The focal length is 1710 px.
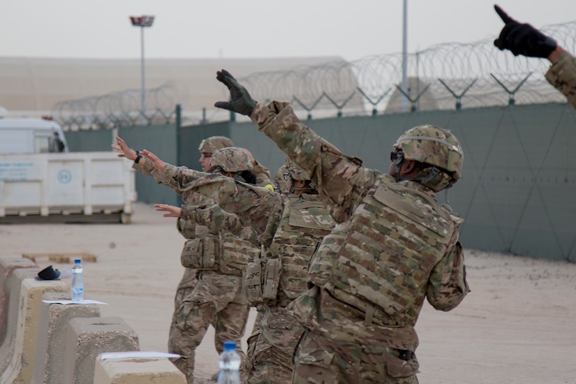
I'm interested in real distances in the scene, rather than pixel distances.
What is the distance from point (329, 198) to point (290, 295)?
7.60 ft

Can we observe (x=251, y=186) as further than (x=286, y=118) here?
Yes

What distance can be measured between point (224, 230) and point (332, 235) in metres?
4.52

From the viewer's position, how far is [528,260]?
23.9 m

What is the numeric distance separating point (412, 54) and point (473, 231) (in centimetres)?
314

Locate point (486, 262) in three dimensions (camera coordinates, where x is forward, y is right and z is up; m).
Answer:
(24.17, 2.82, -0.99)

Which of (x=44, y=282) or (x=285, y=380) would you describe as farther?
(x=44, y=282)

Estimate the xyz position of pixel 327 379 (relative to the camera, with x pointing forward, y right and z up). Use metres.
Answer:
(6.62, 0.15, -0.73)

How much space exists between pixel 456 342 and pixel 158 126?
109 ft

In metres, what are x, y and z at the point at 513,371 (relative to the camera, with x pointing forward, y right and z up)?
(13.12, 1.73, -1.38)

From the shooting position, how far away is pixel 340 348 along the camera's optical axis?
21.7 feet

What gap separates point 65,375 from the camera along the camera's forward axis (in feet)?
29.0

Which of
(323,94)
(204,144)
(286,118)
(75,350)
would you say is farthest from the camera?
(323,94)

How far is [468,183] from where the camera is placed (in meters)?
26.9

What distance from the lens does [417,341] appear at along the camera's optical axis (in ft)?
22.5

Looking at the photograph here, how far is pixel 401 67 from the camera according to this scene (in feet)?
92.1

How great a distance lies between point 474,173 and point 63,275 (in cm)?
1499

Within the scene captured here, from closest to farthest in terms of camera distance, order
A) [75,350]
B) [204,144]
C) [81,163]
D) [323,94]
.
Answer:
[75,350], [204,144], [323,94], [81,163]

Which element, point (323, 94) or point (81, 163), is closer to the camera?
point (323, 94)

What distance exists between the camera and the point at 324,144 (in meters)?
6.59

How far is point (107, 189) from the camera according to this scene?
36.9 m

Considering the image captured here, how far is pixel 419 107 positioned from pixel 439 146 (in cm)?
2368

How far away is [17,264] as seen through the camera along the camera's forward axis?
1395cm
